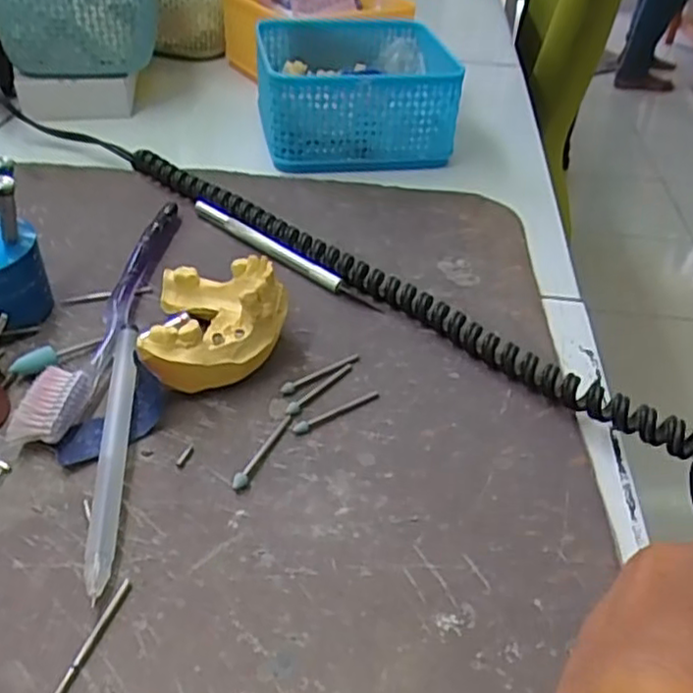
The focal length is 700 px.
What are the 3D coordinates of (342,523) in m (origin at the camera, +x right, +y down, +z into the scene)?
(-0.002, 0.062, 0.243)

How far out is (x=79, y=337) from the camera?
319 mm

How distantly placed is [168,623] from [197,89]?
1.564ft

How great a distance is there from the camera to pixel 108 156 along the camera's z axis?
0.463 meters

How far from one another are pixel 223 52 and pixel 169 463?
47.7 centimetres

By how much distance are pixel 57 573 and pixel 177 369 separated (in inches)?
3.41

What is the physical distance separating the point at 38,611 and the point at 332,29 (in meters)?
0.447

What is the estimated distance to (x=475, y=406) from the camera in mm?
293

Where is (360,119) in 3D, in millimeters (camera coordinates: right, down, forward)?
(9, -147, 451)

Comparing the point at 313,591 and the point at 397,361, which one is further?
the point at 397,361

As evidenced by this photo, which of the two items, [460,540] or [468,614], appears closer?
[468,614]

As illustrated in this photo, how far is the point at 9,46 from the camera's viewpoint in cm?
48.5

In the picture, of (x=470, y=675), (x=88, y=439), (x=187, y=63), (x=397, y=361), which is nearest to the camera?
(x=470, y=675)

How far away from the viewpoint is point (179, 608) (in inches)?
8.51

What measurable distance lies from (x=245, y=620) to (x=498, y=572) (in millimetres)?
84

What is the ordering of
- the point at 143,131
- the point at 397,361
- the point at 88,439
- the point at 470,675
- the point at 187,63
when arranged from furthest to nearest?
the point at 187,63 > the point at 143,131 > the point at 397,361 > the point at 88,439 > the point at 470,675

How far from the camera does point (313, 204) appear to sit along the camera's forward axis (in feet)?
1.406

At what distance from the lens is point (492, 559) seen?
0.235m

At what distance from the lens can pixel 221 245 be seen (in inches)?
15.43

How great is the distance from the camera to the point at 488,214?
432 millimetres

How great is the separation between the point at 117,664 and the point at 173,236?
0.810 feet

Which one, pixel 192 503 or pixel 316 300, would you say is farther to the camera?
pixel 316 300

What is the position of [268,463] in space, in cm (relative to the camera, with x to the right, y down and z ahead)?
(-3.0, 4.5, 26.4)
